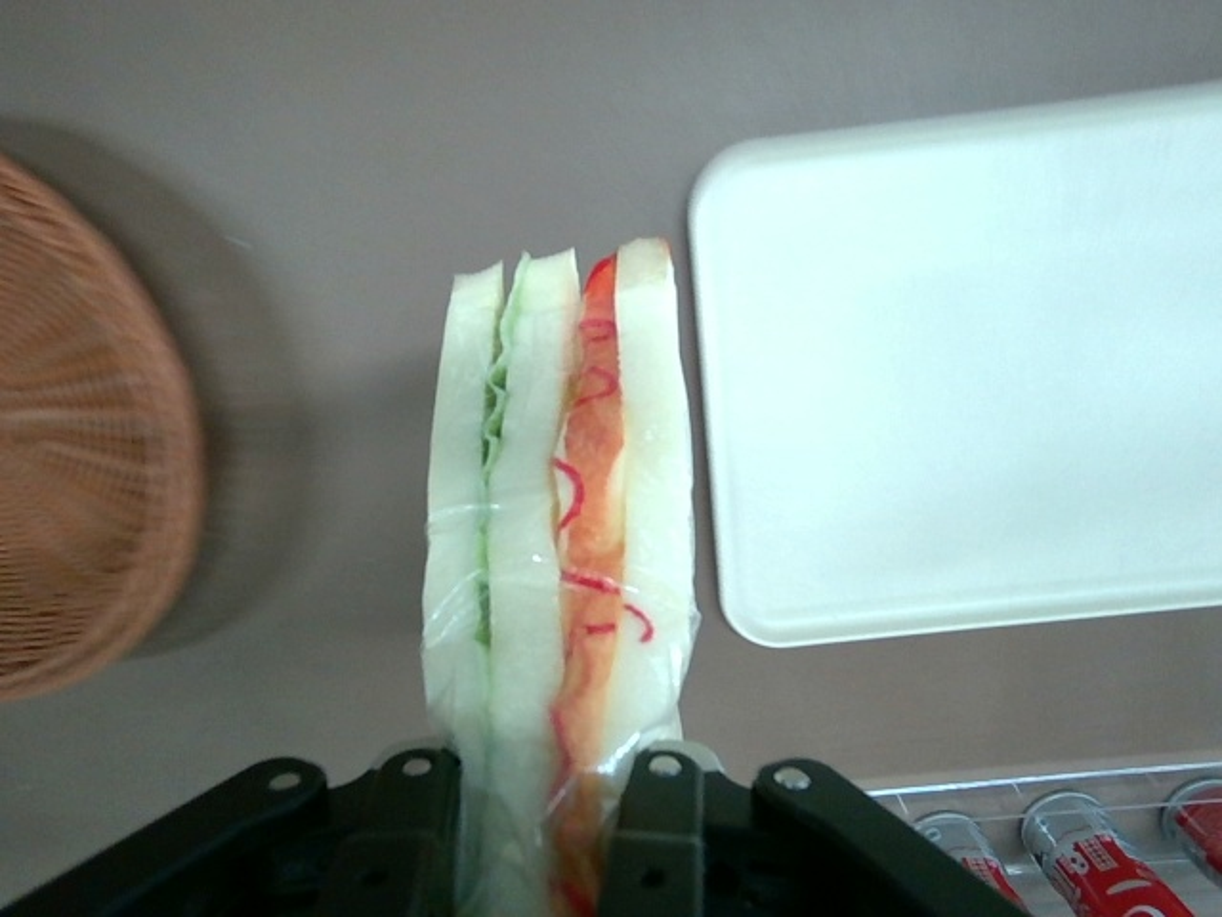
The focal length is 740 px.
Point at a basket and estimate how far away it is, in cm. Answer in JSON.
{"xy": [88, 430], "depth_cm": 39.1}
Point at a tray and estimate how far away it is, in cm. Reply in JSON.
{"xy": [967, 373], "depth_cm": 38.5}
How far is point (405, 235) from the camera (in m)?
0.37
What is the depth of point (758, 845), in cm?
10.6
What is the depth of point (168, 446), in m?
0.35
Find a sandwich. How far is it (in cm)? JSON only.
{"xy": [560, 556], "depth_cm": 12.8}
